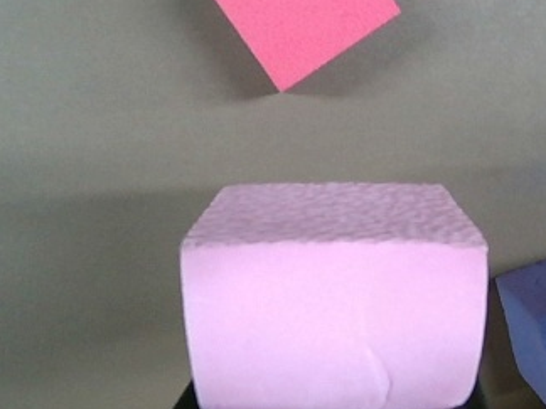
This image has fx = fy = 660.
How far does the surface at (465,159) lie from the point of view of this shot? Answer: 0.333 m
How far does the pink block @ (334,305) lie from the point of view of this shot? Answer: 0.128 m
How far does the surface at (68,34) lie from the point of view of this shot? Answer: 0.324 m
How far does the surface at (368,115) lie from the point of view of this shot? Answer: 0.329 m
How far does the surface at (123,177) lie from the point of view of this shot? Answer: 0.336 m
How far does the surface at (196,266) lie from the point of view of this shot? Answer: 0.128 m
